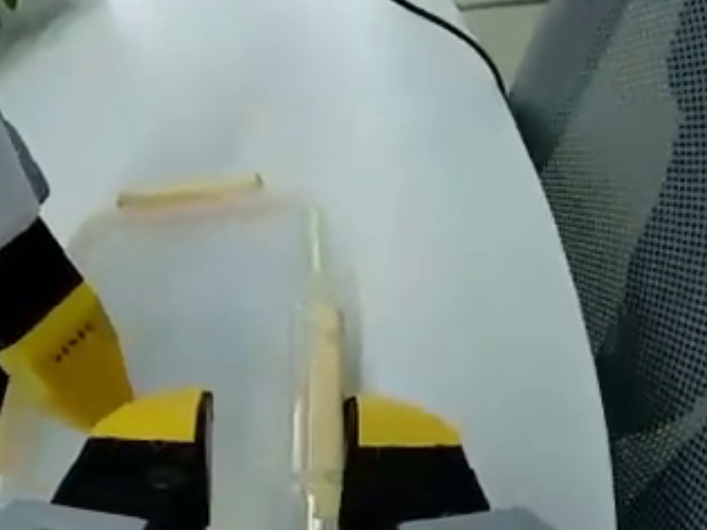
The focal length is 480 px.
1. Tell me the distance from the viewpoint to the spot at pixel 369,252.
23.6 centimetres.
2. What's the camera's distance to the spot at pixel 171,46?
39.0 centimetres.
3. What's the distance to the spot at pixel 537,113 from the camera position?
27.3 centimetres.
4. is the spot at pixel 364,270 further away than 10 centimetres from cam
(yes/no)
Yes.
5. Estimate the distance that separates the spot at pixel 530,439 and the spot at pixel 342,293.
11.0 centimetres.
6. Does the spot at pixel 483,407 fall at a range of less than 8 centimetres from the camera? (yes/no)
No.
